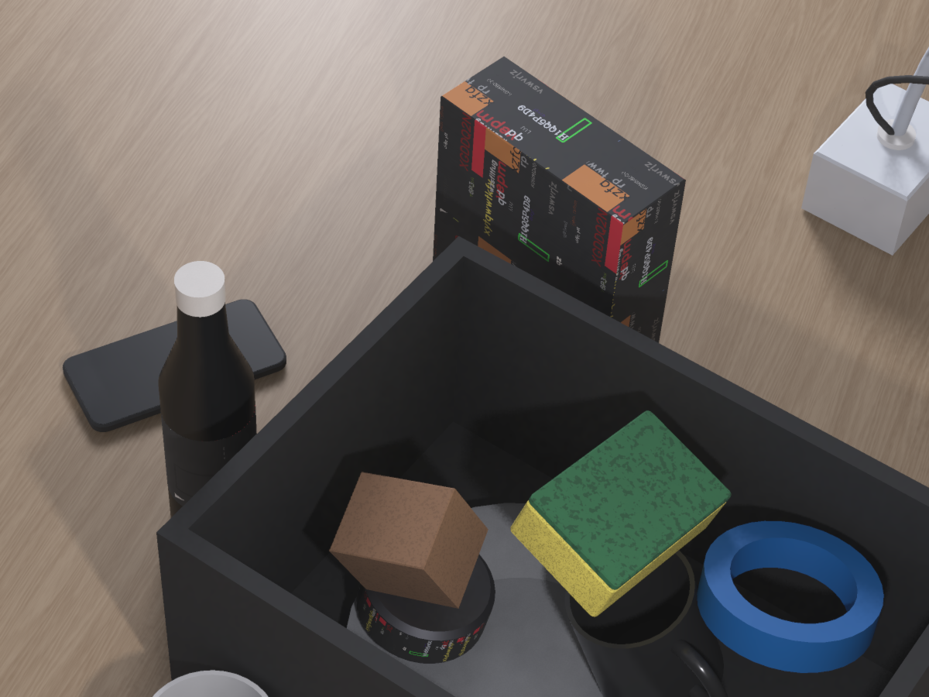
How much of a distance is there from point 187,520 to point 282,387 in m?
0.30

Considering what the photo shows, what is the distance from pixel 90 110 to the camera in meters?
1.73

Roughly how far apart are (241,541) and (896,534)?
396mm

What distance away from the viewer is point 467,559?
1.33 meters

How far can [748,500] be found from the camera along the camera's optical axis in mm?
1385

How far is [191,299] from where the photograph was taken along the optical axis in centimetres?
128.9

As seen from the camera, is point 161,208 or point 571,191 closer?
point 571,191

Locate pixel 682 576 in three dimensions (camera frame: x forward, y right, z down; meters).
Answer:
(1.339, 0.134, 0.140)

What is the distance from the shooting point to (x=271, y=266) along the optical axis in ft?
5.33

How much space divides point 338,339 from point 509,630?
0.921 ft

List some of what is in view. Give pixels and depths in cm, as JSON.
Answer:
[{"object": "bottle", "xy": [203, 386], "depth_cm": 133.6}]

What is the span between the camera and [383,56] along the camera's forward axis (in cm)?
178.8

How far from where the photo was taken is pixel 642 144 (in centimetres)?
173.2

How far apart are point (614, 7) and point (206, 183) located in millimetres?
398

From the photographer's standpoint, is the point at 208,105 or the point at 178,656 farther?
the point at 208,105

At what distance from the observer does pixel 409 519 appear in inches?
51.55

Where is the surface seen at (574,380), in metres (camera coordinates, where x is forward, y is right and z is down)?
(1.416, 0.072, 0.021)

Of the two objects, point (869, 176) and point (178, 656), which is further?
point (869, 176)
